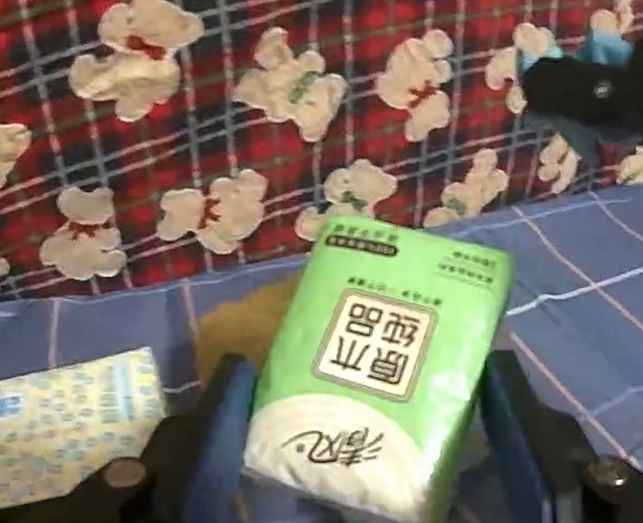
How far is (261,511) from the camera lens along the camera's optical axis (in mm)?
224

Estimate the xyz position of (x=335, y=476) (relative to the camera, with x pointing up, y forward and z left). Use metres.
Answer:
(-0.043, 0.105, -0.002)

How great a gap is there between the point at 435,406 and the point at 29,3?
26.9 cm

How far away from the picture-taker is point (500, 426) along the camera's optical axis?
10.1 centimetres

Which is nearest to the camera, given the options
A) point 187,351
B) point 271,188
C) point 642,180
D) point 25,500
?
point 25,500

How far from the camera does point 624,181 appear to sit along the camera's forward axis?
48.7 cm

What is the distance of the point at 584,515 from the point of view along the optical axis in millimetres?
70

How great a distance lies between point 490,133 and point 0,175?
0.347 meters

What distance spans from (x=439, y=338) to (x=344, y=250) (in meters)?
0.031

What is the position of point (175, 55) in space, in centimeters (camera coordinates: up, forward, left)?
(11.4, 28.7, 8.4)

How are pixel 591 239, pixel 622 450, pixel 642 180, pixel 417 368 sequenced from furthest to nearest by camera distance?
pixel 642 180 → pixel 591 239 → pixel 622 450 → pixel 417 368

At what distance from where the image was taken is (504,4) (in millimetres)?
347

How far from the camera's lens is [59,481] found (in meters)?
0.173

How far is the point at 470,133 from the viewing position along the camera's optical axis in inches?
15.74

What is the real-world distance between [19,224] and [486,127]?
0.339 metres

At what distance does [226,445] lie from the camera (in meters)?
0.100

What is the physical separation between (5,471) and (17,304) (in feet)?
0.621

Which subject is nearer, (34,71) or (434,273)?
(434,273)

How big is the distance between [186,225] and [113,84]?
112mm

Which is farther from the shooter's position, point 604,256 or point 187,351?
point 604,256

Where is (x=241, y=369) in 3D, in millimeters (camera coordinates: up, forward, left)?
(-23, 115, 17)

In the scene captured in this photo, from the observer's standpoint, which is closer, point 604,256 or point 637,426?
point 637,426

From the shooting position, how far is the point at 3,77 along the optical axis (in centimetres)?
25.1
